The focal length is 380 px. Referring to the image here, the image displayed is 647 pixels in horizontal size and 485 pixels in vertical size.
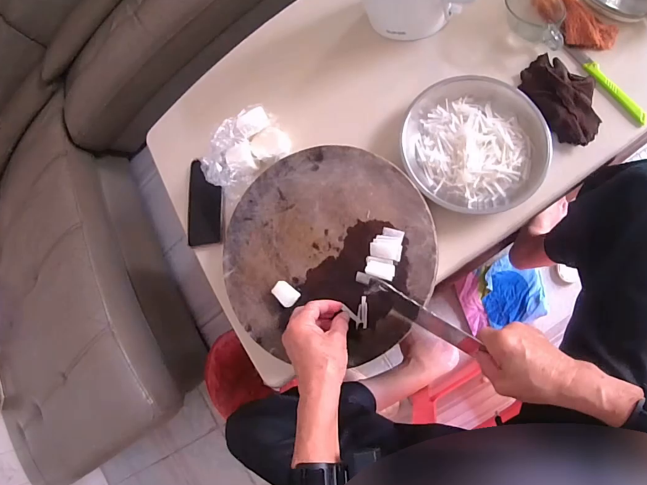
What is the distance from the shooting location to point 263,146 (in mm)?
570

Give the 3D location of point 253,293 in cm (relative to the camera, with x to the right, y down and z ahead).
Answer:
(-10.2, 7.4, 54.9)

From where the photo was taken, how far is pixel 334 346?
406mm

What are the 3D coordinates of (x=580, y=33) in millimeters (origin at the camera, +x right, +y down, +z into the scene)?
(386, -350, 431)

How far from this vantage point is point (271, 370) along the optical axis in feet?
1.810

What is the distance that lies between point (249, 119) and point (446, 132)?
291 millimetres

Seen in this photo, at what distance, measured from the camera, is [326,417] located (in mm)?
363

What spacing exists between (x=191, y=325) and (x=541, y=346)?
3.464 feet

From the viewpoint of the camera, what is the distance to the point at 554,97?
0.437 meters

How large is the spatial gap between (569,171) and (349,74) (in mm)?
373

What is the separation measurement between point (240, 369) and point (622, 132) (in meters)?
0.947

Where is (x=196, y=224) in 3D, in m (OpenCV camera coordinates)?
(-0.223, -0.036, 0.644)

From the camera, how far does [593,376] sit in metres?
0.271

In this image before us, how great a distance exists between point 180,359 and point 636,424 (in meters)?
1.036

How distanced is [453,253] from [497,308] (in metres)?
0.457

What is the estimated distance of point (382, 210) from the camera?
49.7 centimetres

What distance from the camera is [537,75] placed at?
0.461 meters

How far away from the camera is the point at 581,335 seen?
361 millimetres
